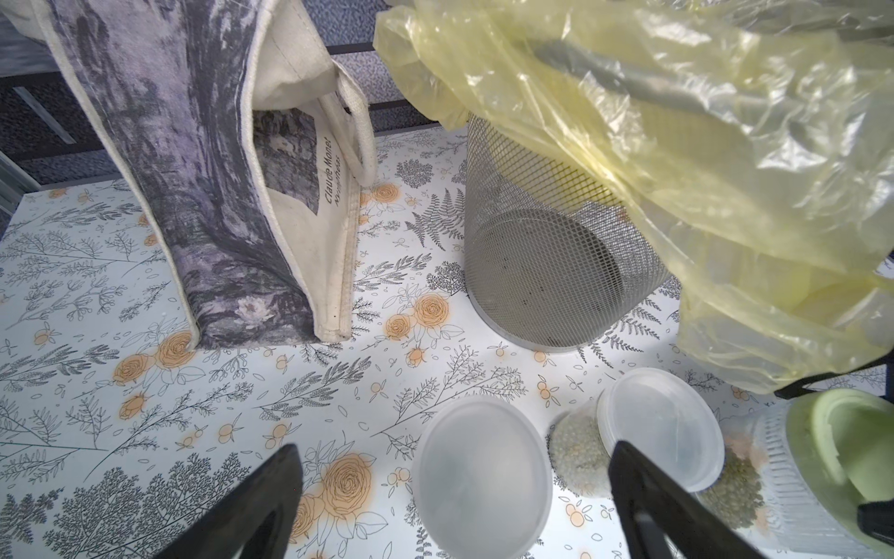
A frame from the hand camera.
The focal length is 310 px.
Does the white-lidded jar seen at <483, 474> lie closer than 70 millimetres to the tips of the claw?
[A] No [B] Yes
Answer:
B
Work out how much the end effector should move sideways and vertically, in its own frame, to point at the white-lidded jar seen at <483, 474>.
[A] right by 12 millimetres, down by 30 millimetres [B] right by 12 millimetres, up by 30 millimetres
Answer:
A
